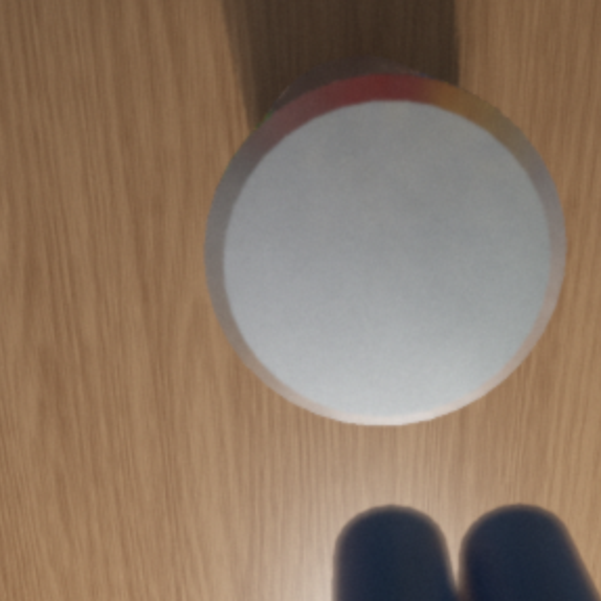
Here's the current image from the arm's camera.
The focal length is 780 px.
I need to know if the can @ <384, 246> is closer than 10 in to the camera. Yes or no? yes
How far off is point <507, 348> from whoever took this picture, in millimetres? 141 mm
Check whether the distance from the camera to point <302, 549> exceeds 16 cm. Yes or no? yes
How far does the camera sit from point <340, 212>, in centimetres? 13.4 cm
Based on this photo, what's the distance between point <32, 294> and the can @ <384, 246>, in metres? 0.171 m
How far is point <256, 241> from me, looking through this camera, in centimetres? 13.6 cm
